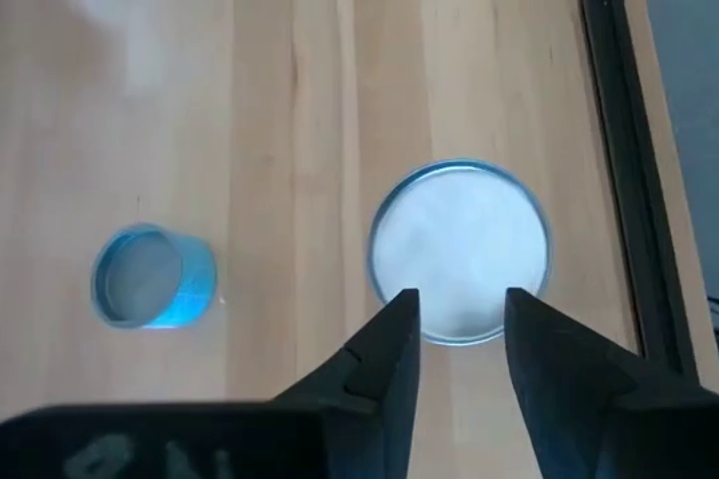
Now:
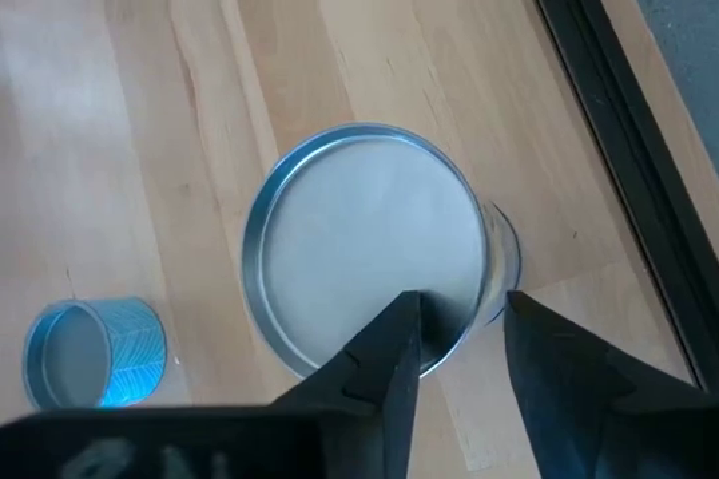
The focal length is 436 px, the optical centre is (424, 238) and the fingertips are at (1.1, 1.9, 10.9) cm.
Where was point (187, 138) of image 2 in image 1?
[281, 120]
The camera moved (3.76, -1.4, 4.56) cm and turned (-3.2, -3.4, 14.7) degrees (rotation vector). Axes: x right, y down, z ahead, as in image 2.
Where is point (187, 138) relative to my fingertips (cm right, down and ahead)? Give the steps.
Match in image 1: (281, 120)
Lens distortion: small
With the camera's turn undone = (281, 120) rotated by (3.2, 3.4, -14.7) degrees = (279, 133)
Disparity in x = 279 - 187 = 92 px
Pixels from centre = 279 - 424 = -145 px
Depth = (focal length × move right - pixels from centre × move ahead) / disparity = (436 × 3.76 - (-145) × 4.56) / 92 = (1639.36 - (-661.2)) / 92 = 2300.56 / 92 = 25.0 cm
Right of the camera = (x - centre x) × depth / focal length = (187 - 424) × 25.0 / 436 = -13.6 cm
Down from the camera = (y - centre y) × depth / focal length = (138 - 238) × 25.0 / 436 = -5.7 cm
Offset = (right, down, depth) - fingertips = (-13.6, -5.7, 25.0) - (1.1, 1.9, 10.9) = (-14.7, -7.6, 14.1) cm
Between the fingers? no
